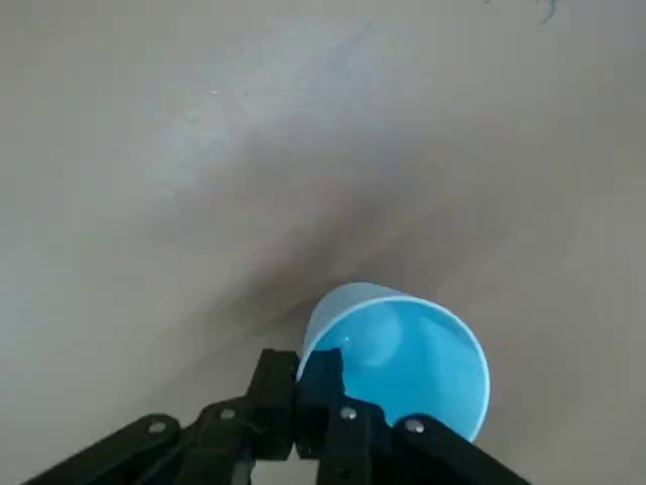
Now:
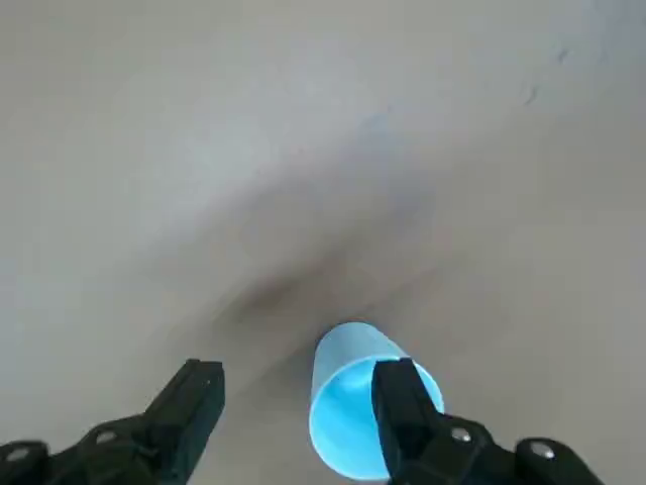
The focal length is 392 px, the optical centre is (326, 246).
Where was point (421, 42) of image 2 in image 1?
out of view
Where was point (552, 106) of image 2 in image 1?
[573, 28]
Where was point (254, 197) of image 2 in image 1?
[191, 155]
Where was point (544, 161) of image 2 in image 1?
[560, 102]
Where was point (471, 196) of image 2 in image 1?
[466, 149]
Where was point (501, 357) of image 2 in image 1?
[501, 343]
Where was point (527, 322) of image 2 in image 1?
[533, 303]
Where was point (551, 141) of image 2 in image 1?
[570, 76]
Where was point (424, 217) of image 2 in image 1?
[406, 177]
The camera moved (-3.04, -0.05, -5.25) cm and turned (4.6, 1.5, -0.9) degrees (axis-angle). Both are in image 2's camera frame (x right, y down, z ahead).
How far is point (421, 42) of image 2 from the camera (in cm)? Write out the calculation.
Same point in image 1: out of view, so can't triangulate
Depth ≈ 26.7 cm
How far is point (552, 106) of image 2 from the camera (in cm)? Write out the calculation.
Same point in image 1: (573, 28)
Lens distortion: small
Corrected for the turn = (573, 28) rotated by (-4.6, -1.5, 0.9) degrees = (553, 74)
Shift in y = 74 − 106 = -32 px
Pixels from centre = 74 − 246 = -172 px
Depth = (focal length × move down − pixels from centre × move ahead) / shift = (392 × (-0.05) − (-172) × (-5.25)) / (-32) = (-19.6 − 903) / (-32) = -922.6 / (-32) = 28.8 cm
